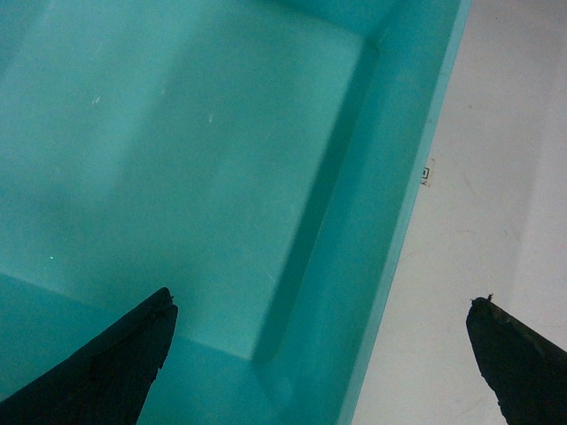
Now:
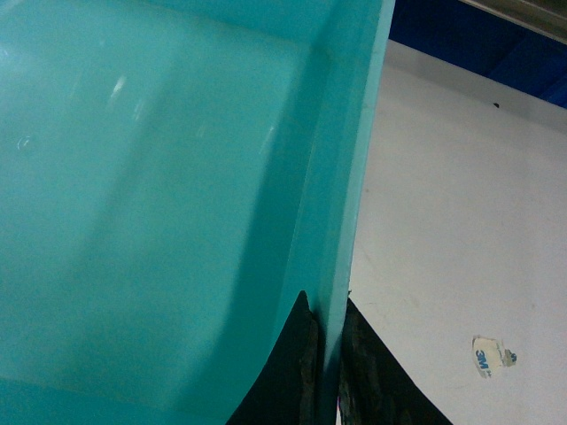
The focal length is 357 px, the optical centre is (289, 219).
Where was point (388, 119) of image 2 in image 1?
[475, 17]
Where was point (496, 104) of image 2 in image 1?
out of view
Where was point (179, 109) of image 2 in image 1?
out of view
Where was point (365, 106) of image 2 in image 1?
moved
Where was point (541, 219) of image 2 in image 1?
out of view
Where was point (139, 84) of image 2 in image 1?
out of view
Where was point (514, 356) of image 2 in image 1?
out of view
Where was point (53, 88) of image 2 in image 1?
out of view
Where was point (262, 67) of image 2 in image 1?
out of view
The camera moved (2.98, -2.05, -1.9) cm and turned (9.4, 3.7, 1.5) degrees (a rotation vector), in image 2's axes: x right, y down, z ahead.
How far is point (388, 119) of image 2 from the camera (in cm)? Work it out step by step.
In image 1: (475, 17)
Lens distortion: small
Corrected for the turn = (475, 17) rotated by (-9.4, -3.7, -1.5) degrees = (430, 89)
Shift in x = 430 - 388 = 42 px
Pixels from centre = 430 - 289 = 141 px
Depth = (focal length * move right - pixels from centre * move ahead) / shift = (357 * 2.98 - 141 * (-1.9)) / 42 = (1063.86 - (-267.9)) / 42 = 1331.76 / 42 = 31.7 cm
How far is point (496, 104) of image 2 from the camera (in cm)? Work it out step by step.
In image 1: out of view, so can't triangulate
Estimated depth ≈ 34.8 cm
